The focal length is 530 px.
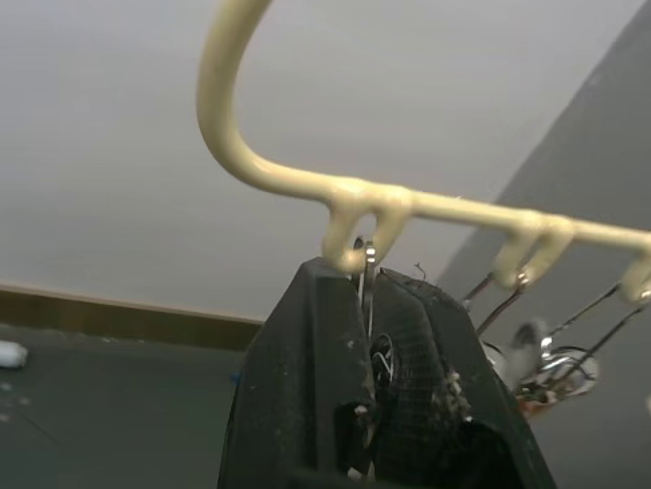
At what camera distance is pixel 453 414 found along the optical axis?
0.208ft

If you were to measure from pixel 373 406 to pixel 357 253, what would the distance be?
36mm

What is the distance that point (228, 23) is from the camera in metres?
0.068

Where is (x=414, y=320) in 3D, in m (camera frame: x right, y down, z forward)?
(0.013, 0.011, 0.077)

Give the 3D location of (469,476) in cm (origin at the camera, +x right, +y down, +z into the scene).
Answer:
(1.7, 2.8, 6.3)

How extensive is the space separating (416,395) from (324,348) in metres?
0.014

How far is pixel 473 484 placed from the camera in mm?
63

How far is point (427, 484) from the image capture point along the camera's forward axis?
6.4 centimetres

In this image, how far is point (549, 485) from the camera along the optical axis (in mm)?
62

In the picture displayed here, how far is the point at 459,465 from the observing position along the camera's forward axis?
6.3 centimetres

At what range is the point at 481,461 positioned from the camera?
0.205 feet

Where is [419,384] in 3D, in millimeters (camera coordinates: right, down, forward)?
(12, 19, 70)

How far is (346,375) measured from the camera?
0.064 metres

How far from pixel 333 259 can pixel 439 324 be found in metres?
0.027

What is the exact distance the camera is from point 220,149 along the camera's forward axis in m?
0.093
